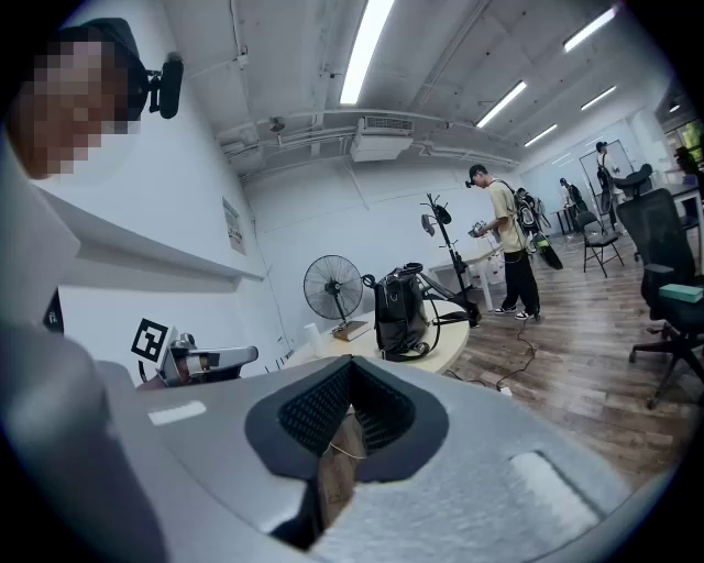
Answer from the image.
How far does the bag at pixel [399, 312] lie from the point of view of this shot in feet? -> Around 1.8 feet.
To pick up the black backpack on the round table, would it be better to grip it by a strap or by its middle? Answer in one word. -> Strap
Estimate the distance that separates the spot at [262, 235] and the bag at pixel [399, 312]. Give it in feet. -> I'd say 7.4 feet.
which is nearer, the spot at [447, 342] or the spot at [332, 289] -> The spot at [447, 342], it seems.
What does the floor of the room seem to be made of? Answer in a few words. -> Wood or wood-look planks
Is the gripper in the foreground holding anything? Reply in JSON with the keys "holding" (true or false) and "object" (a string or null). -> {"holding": false, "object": null}
